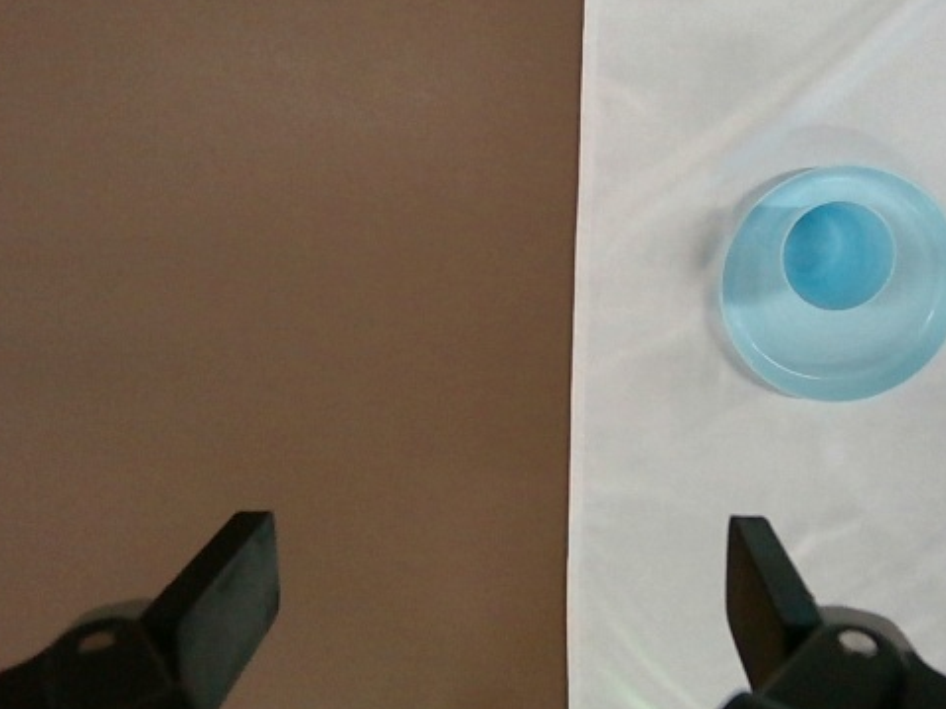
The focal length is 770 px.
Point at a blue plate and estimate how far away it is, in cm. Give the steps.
Location: (844, 269)
Opposite edges: (842, 166), (842, 399)
Span in pixels = 399 − 166 = 233 px
Real span ≈ 18.5 cm
Distance = focal length × real span ÷ span in pixels = 770 × 18.5 ÷ 233 = 61.1 cm
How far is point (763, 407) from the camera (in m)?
0.622
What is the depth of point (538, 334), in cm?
61.9
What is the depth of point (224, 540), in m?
0.136
